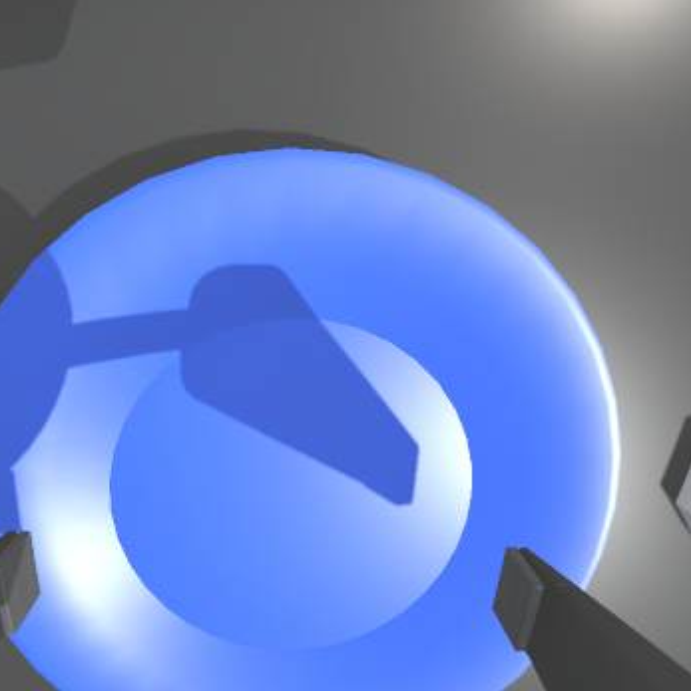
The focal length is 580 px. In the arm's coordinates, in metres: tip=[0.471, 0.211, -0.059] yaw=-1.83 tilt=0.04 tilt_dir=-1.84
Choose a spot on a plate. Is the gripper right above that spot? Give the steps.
Plate: at (285, 455)
Spot straight below the gripper: (264, 515)
Offset right in the image: about 0.005 m
Offset up in the image: about 0.017 m
Image right, in the arm's axes = (cos(yaw), sin(yaw)) = (cos(-1.83), sin(-1.83)) = (-0.256, -0.967)
Image up, in the arm's axes = (-sin(yaw), cos(yaw)) = (0.967, -0.256)
Move = offset right * image right + offset up * image up = 0.005 * (-0.256, -0.967) + 0.017 * (0.967, -0.256) = (0.015, -0.009) m
Target = tip + move = (0.471, 0.211) + (0.015, -0.009) = (0.486, 0.202) m
Length of the move = sqrt(0.015^2 + (-0.009)^2) = 0.017 m
Lined up (within 0.02 m)? 0.017 < 0.02, so yes
